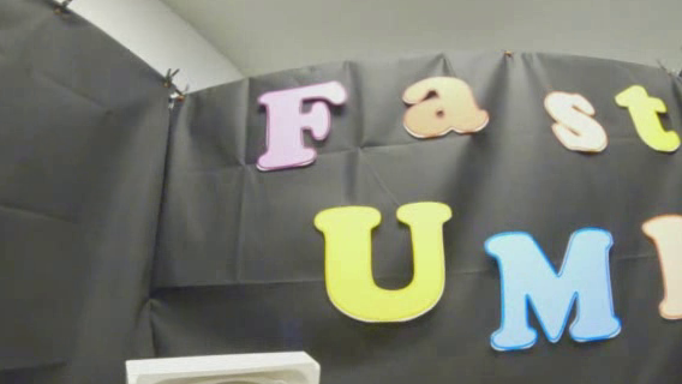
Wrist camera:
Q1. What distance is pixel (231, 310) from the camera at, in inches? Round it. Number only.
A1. 39

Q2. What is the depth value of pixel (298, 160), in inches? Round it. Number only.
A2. 47

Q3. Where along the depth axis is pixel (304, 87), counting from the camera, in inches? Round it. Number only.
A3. 53

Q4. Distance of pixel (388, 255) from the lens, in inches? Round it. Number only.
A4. 38

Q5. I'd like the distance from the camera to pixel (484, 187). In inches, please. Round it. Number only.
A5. 39

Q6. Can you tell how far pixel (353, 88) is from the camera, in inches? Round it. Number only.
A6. 51

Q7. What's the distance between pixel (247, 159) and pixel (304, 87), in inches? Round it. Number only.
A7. 15

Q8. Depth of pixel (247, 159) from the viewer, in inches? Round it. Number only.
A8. 49

